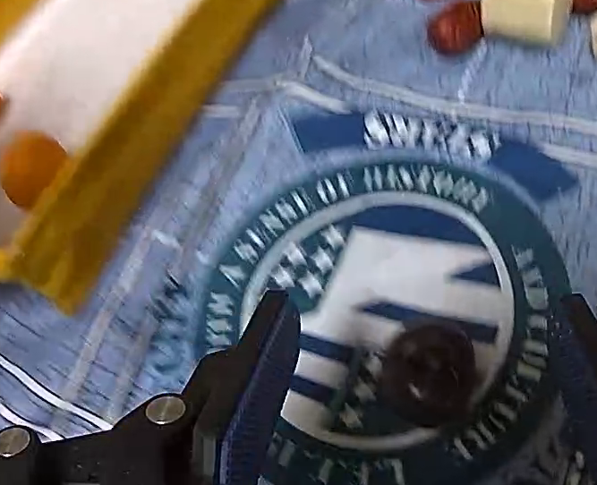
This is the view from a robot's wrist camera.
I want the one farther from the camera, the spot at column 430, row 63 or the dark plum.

As for the spot at column 430, row 63 and the dark plum, the farther away is the spot at column 430, row 63.

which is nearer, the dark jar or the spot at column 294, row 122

I'd need a view that shows the dark jar, and this one doesn't.

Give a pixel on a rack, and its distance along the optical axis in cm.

I can't tell, because I don't see any rack.

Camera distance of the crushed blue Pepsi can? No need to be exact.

I'd need a view that shows the crushed blue Pepsi can, and this one doesn't.

